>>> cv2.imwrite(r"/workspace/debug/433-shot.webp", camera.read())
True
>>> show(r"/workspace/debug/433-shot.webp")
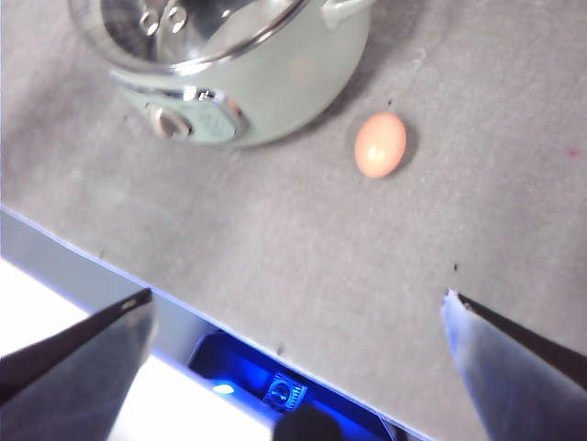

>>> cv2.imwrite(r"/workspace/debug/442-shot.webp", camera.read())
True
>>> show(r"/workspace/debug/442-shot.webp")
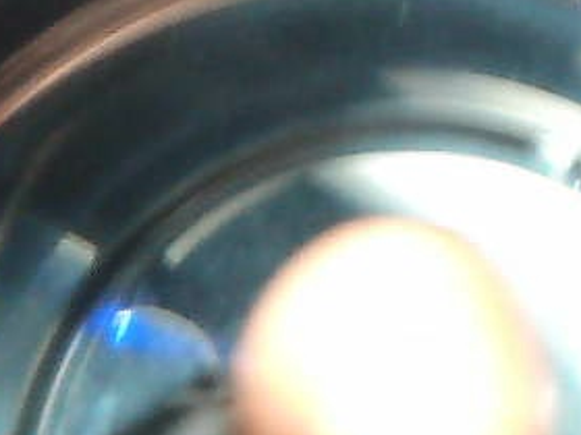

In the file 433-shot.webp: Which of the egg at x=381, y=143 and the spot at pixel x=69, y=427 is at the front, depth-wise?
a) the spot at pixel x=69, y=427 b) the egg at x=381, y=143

a

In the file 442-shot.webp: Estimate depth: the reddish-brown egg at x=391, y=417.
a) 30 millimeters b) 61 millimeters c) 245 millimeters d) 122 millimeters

d

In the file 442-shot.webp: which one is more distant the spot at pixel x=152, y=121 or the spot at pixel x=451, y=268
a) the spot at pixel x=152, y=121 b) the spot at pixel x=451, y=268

a

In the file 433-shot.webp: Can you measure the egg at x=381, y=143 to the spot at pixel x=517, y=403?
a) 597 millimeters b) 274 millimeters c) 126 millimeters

b

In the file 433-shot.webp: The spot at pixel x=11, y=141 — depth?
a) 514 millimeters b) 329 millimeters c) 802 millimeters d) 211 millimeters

a

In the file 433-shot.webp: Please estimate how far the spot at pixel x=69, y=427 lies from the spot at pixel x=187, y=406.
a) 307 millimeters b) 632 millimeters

a

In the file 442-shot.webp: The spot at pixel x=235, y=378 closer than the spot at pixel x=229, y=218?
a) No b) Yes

b

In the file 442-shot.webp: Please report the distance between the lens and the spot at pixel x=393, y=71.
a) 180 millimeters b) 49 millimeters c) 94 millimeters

a

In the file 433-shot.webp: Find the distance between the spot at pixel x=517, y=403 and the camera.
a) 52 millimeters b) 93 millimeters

b

